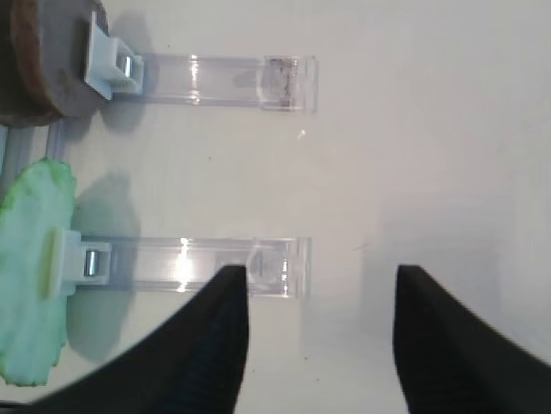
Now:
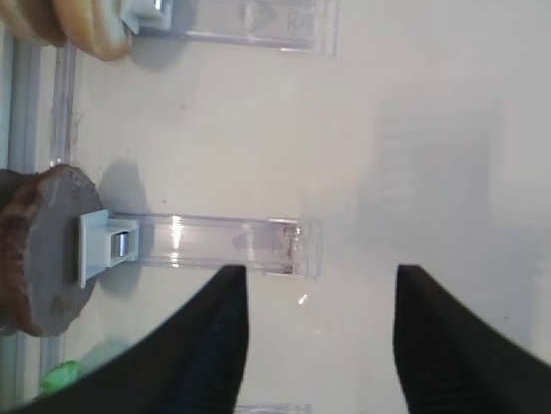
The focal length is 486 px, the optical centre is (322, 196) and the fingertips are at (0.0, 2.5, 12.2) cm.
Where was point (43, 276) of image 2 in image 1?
[53, 35]
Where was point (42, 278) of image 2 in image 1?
[52, 35]
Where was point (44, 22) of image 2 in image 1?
out of view
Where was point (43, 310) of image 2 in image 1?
[50, 68]
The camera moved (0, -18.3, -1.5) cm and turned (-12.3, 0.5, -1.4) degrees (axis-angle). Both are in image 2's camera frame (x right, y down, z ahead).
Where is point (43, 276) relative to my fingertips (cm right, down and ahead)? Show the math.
Same point in image 1: (53, 35)
Lens distortion: small
Corrected for the turn = (53, 35) rotated by (12.3, -0.5, 1.4) degrees = (25, -101)
Parallax in y = -101 - 276 = -377 px
Pixels from centre = -101 - 196 = -297 px
Depth = (focal length * move down - pixels from centre * move ahead) / parallax = (486 * (-18.3) - (-297) * (-1.5)) / (-377) = (-8893.8 - 445.5) / (-377) = -9339.3 / (-377) = 24.8 cm
Right of the camera ≈ -14.1 cm
Down from the camera ≈ 4.0 cm
From the fingertips = (right, down, depth) - fingertips = (-14.1, 4.0, 24.8) - (0.0, 2.5, 12.2) = (-14.1, 1.5, 12.6) cm
Is that point where the fingertips would close? no
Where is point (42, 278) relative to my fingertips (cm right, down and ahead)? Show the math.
Same point in image 1: (52, 35)
Lens distortion: small
Corrected for the turn = (52, 35) rotated by (12.3, -0.5, 1.4) degrees = (23, -101)
Parallax in y = -101 - 278 = -379 px
Pixels from centre = -101 - 196 = -297 px
Depth = (focal length * move down - pixels from centre * move ahead) / parallax = (486 * (-18.3) - (-297) * (-1.5)) / (-379) = (-8893.8 - 445.5) / (-379) = -9339.3 / (-379) = 24.6 cm
Right of the camera ≈ -14.0 cm
Down from the camera ≈ 4.1 cm
From the fingertips = (right, down, depth) - fingertips = (-14.0, 4.1, 24.6) - (0.0, 2.5, 12.2) = (-14.0, 1.6, 12.4) cm
Is that point where the fingertips would close? no
